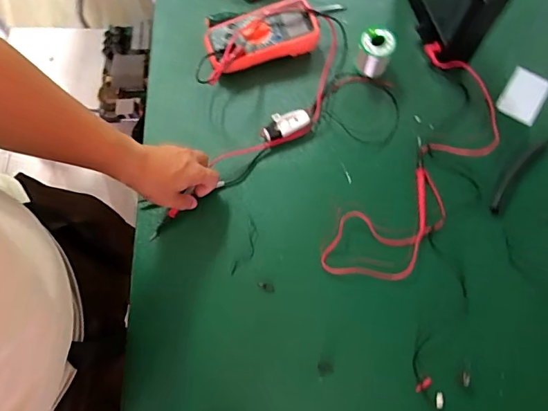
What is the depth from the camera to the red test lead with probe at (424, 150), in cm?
62.8
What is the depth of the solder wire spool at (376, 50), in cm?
67.0
